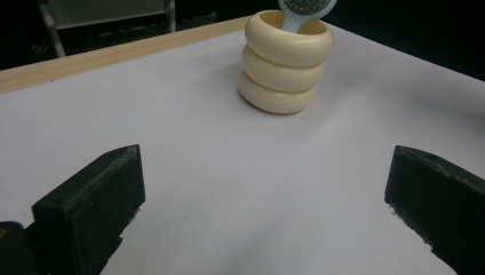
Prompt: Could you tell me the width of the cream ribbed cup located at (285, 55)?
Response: About 0.097m.

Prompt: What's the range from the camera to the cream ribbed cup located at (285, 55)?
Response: About 0.259m.

